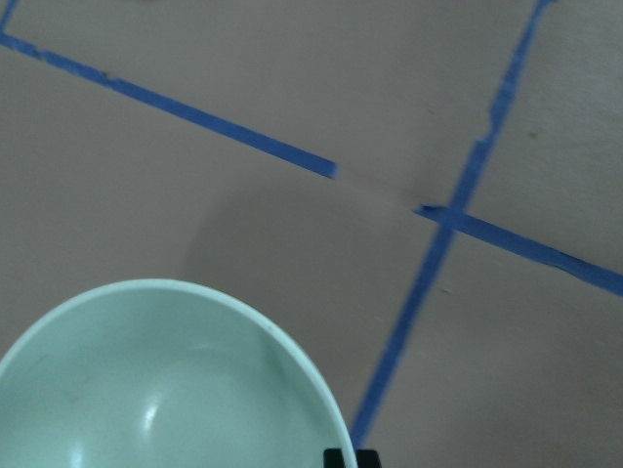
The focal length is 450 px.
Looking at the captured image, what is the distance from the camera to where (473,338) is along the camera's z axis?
23.1 centimetres

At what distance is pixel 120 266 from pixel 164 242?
0.036 m

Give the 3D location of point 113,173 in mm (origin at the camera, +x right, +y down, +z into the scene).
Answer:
(-138, -42, 316)

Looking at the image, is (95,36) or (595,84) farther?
(95,36)

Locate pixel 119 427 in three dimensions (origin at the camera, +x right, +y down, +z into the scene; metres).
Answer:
(-0.084, 0.085, 0.198)

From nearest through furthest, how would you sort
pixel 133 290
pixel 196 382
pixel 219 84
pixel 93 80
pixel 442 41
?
1. pixel 133 290
2. pixel 196 382
3. pixel 442 41
4. pixel 219 84
5. pixel 93 80

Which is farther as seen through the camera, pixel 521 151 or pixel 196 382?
pixel 521 151

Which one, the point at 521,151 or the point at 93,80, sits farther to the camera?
the point at 93,80

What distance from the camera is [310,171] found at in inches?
10.66

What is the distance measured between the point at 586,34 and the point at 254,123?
0.192m

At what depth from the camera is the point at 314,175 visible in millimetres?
269

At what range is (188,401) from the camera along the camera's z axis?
7.93 inches

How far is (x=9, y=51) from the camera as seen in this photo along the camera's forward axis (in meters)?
0.368

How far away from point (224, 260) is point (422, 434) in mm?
148

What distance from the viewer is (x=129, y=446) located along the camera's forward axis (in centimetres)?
19.9

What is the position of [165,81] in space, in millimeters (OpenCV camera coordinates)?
(-102, -106, 315)

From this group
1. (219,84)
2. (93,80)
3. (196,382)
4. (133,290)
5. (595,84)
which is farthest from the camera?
(93,80)

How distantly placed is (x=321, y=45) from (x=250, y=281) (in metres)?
0.154

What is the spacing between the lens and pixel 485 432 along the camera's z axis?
222mm

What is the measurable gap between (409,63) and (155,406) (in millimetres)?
226

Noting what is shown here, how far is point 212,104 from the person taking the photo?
0.984ft

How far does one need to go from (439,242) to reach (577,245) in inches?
2.60

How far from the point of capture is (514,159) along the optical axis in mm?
239
